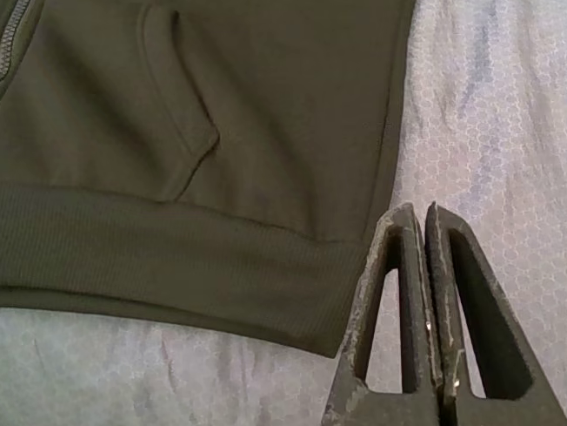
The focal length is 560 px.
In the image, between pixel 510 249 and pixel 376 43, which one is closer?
pixel 510 249

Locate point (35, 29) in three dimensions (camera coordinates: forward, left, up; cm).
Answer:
(37.5, 15.0, 11.2)

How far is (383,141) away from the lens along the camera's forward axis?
293mm

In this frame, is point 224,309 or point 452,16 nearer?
point 224,309

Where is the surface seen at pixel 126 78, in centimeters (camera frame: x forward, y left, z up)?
(34.5, 8.9, 7.7)

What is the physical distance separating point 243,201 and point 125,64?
0.129 metres

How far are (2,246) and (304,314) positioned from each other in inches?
5.98

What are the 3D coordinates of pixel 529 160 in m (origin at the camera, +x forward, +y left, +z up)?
(0.286, -0.132, 0.029)

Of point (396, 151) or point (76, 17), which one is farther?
point (76, 17)

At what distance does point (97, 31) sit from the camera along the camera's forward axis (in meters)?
0.370

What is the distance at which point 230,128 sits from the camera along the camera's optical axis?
0.312 metres

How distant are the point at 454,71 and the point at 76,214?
0.224 meters

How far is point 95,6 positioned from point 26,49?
50 mm

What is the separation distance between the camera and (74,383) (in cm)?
27.8

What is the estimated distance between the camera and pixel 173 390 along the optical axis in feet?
0.877

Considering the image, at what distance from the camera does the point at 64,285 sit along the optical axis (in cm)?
27.5

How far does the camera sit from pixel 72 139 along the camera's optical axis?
1.055 feet

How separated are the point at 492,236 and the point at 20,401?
243 millimetres

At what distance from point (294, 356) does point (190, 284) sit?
2.28 inches

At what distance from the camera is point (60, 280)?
27.6 centimetres

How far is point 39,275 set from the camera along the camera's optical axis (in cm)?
27.8
